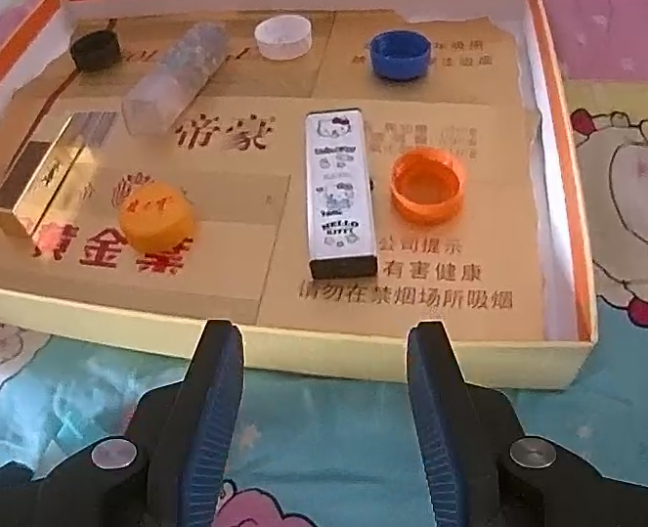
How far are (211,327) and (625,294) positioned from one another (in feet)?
0.528

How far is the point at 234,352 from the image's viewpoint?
0.115 metres

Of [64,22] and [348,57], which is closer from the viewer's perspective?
[348,57]

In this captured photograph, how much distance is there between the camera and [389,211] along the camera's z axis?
23.9cm

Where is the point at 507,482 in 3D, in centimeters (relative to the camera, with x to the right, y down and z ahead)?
(2.6, 3.3, 8.2)

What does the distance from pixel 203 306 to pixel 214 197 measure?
5.3 centimetres

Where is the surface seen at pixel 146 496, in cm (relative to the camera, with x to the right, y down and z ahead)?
(-2.5, 3.4, 7.9)

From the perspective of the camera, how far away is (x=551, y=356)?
16.9 cm

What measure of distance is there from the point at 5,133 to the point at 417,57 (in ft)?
0.738

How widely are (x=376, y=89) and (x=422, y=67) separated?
0.083 ft

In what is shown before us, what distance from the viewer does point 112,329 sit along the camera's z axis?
197 mm

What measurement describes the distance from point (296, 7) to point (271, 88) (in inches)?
2.94

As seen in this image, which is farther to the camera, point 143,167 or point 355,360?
point 143,167

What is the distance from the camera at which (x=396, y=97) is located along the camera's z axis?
0.278m

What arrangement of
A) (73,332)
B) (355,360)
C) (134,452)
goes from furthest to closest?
(73,332) > (355,360) > (134,452)

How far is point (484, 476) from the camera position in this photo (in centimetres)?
8.2

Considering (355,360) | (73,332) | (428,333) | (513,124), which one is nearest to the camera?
(428,333)

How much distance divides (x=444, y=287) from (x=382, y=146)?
7.5 centimetres

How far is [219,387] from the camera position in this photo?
10.4cm

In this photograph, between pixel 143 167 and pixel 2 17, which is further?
pixel 2 17

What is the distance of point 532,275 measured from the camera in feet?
0.707

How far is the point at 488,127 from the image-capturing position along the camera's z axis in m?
0.259

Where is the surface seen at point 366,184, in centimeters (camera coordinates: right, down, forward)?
(1.6, -3.1, 23.2)
